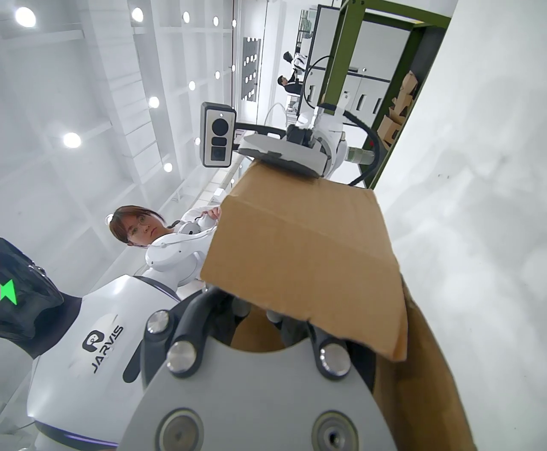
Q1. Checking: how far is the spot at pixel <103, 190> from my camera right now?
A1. 3.70 m

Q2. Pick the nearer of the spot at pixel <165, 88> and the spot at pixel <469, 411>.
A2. the spot at pixel <469, 411>

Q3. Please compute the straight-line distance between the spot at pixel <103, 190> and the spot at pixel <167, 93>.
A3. 2.29 m

